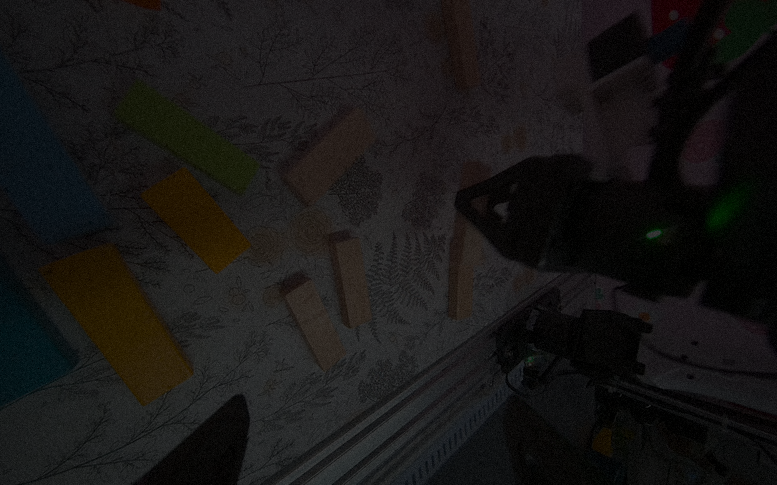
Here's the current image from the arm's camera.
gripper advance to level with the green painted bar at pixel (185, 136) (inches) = 4.7
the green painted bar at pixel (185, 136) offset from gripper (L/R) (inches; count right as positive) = -4.7
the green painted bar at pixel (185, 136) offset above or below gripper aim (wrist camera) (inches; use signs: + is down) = -2.8
